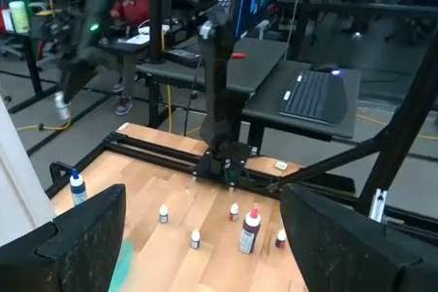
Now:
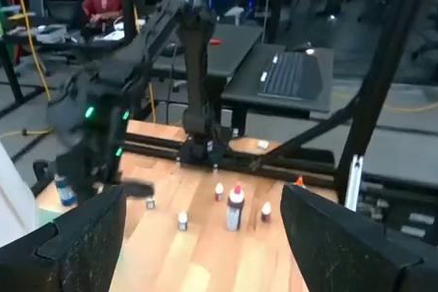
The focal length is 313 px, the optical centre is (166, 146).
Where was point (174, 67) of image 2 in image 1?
[196, 79]
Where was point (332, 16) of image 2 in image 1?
[357, 33]
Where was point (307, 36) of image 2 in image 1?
[331, 52]
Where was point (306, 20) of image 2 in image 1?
[332, 37]
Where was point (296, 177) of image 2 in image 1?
hidden
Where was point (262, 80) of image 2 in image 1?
[285, 99]
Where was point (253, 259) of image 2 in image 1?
[265, 286]
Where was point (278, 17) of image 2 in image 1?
[304, 32]
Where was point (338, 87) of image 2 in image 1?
[360, 108]
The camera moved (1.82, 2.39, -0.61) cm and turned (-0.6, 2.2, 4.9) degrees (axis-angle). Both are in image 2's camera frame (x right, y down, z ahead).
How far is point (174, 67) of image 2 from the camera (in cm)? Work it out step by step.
Same point in image 1: (196, 79)
Lens distortion: small
Without the rotation = (196, 79) rotated by (0.6, -2.2, -4.9) degrees = (178, 74)
Parallax in y = 74 - 67 = 7 px, too small to triangulate
Depth by eye ≈ 112.4 cm
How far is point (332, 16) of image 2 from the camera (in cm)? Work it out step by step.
Same point in image 1: (357, 33)
Lens distortion: small
Without the rotation = (357, 33) rotated by (0.6, -2.2, -4.9) degrees = (331, 17)
Parallax in x = 331 - 332 = -1 px, too small to triangulate
Depth by eye ≈ 328.1 cm
